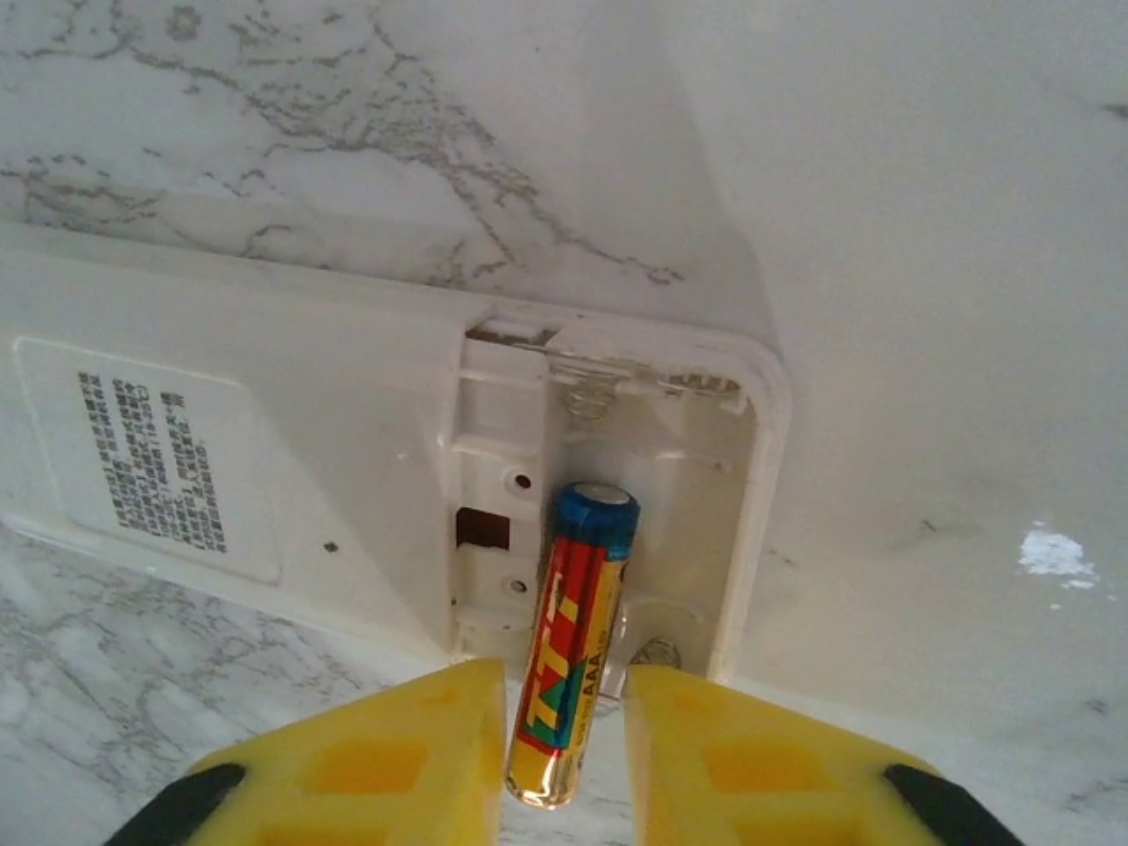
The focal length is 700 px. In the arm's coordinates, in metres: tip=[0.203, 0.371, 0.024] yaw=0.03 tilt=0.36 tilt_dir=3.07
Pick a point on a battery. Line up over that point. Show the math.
Battery: at (596, 515)
Spot straight below the gripper: (568, 696)
Gap right in the image ≈ 0.003 m
Gap up in the image ≈ 0.027 m
Image right, in the arm's axes = (cos(yaw), sin(yaw)) = (cos(0.03), sin(0.03)) = (1.000, 0.030)
Image up, in the arm's axes = (-sin(yaw), cos(yaw)) = (-0.030, 1.000)
Move = gap right × image right + gap up × image up = 0.003 × (1.000, 0.030) + 0.027 × (-0.030, 1.000) = (0.002, 0.027) m
Goal = tip + move = (0.203, 0.371) + (0.002, 0.027) = (0.205, 0.398) m
Distance to move = √(0.002² + 0.027²) = 0.027 m
Lined up before moving (within 0.02 m)? 0.027 ≥ 0.02, so no
